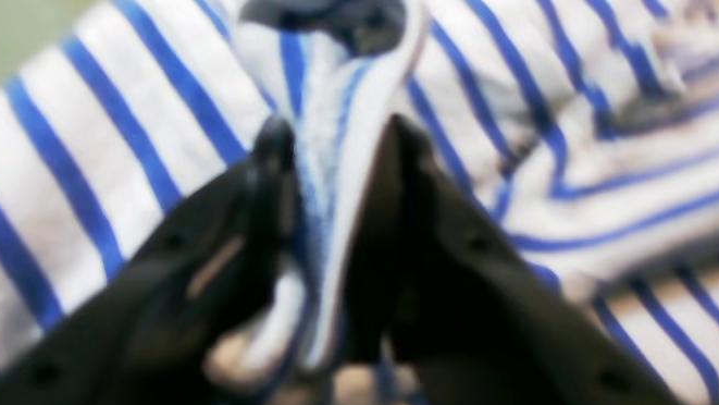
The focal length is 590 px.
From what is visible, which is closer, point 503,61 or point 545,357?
point 545,357

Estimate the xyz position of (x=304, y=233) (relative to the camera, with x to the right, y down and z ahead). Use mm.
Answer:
(-10, 5, 101)

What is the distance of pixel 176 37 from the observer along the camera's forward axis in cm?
19.3

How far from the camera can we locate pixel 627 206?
0.18 meters

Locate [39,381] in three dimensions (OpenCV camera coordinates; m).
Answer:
(-0.034, 0.019, 0.061)

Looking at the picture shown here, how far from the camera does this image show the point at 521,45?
19.8 centimetres

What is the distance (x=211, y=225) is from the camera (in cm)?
8.7

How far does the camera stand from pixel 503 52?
0.20 metres

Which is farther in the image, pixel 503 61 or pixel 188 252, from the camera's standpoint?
pixel 503 61

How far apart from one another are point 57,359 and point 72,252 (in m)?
0.12

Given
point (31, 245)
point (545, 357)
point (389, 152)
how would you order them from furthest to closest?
point (31, 245)
point (389, 152)
point (545, 357)

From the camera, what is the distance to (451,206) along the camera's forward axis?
0.09m

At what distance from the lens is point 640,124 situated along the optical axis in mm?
198

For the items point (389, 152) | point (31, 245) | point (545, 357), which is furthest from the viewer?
point (31, 245)

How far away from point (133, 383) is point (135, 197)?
0.12 meters

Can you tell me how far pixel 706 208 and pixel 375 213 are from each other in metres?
0.13

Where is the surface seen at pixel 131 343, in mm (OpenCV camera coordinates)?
(-26, 16, 66)

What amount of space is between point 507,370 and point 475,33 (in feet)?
0.49

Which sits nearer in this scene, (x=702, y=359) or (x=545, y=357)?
(x=545, y=357)

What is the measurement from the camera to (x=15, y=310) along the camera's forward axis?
0.16 metres

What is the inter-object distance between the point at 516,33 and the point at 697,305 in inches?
4.09

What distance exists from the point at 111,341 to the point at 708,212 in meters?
0.18

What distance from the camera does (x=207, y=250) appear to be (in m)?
0.08
